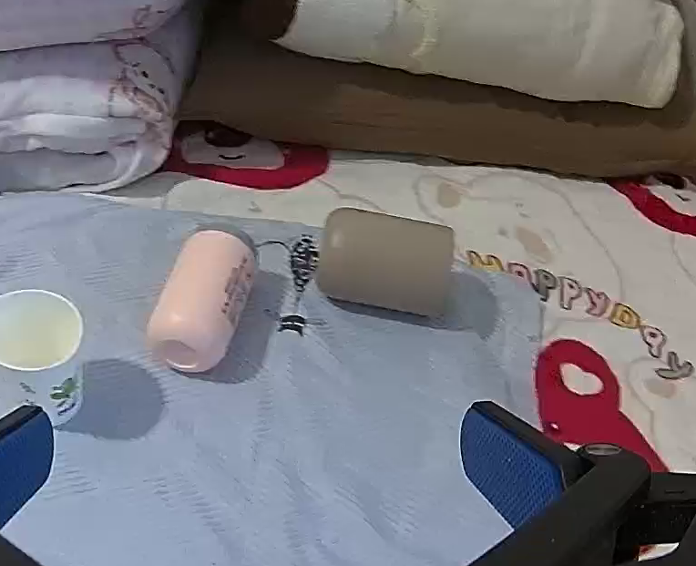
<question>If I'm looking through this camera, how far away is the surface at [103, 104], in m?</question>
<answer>0.567 m</answer>
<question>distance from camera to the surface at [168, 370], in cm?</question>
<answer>48.8 cm</answer>
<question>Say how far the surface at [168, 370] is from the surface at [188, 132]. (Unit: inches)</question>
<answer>13.7 in</answer>
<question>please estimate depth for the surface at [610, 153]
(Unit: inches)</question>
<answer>29.4 in</answer>
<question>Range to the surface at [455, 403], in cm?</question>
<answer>52.0 cm</answer>
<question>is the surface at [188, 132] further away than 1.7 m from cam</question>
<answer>no</answer>
